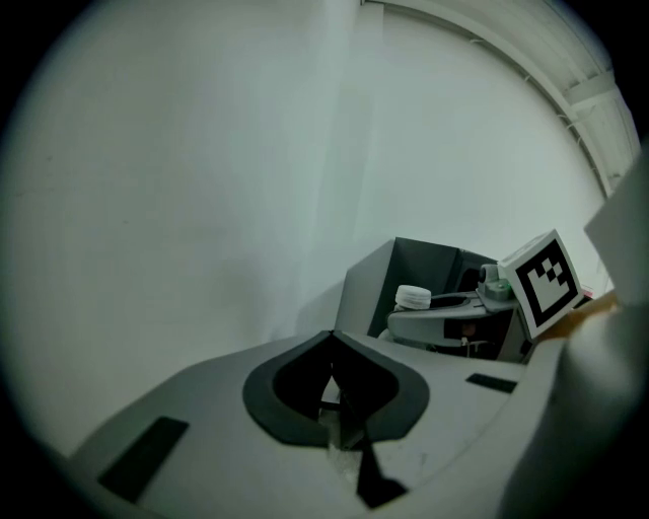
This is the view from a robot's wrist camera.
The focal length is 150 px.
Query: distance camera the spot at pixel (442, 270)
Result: 27.5 centimetres
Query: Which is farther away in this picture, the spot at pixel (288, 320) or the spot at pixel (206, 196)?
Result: the spot at pixel (288, 320)
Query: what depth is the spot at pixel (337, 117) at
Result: 45.2 centimetres
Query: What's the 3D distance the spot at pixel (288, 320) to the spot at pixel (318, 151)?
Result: 57.4 centimetres
